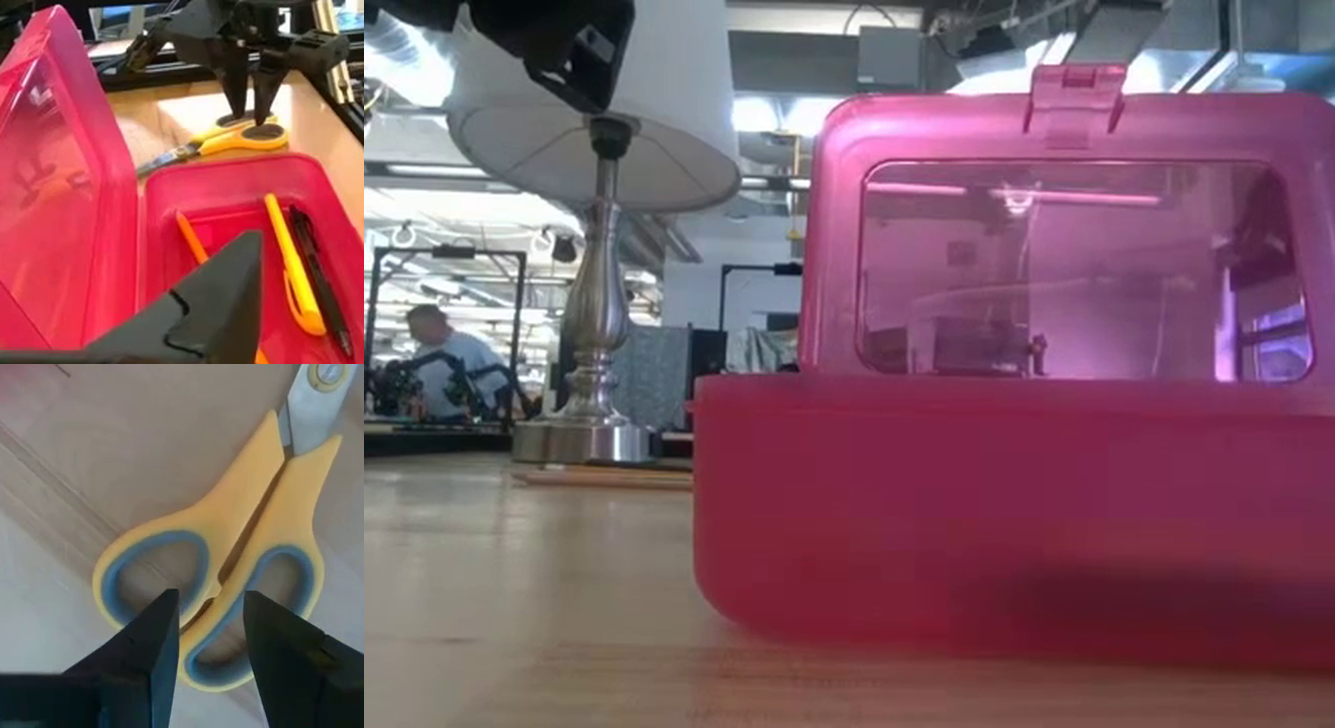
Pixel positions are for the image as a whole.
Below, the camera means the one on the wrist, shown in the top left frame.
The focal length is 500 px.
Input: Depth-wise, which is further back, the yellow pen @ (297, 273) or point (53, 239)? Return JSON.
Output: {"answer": "yellow pen @ (297, 273)"}
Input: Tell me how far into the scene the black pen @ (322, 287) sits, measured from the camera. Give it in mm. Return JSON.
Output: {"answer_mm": 321}
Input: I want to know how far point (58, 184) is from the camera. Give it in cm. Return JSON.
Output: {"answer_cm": 27.6}
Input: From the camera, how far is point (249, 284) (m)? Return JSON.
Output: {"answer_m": 0.082}
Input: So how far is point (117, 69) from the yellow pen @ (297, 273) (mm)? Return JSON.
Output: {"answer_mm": 382}
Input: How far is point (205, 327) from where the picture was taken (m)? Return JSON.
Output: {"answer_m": 0.065}
